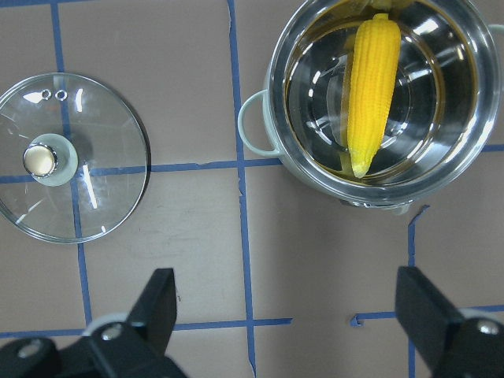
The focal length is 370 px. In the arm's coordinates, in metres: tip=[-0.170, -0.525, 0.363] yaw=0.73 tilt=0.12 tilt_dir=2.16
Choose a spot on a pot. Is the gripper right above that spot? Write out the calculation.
Pot: pixel (449, 82)
Where the gripper would land: (268, 192)
Error right in the picture: about 0.206 m
Error up in the picture: about 0.133 m
Picture right, in the arm's axes = (cos(yaw), sin(yaw)) = (cos(0.73), sin(0.73)) = (0.745, 0.667)
Picture up, in the arm's axes = (-sin(yaw), cos(yaw)) = (-0.667, 0.745)
Move = error right * picture right + error up * picture up = 0.206 * (0.745, 0.667) + 0.133 * (-0.667, 0.745) = (0.065, 0.236) m
Goal = tip + move = (-0.170, -0.525) + (0.065, 0.236) = (-0.105, -0.289) m
Distance to move = sqrt(0.065^2 + 0.236^2) = 0.245 m
Lined up (within 0.02 m)? 0.245 >= 0.02, so no
